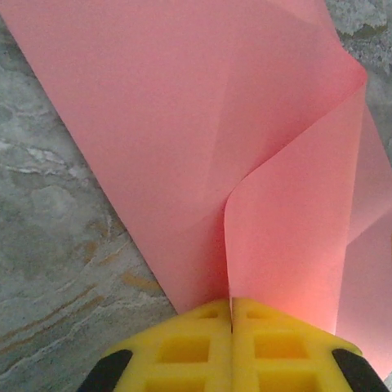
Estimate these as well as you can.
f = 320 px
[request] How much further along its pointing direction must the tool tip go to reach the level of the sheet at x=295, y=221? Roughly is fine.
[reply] ~22mm
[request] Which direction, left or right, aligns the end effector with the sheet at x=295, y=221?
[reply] right
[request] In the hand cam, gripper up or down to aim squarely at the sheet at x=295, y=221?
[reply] up
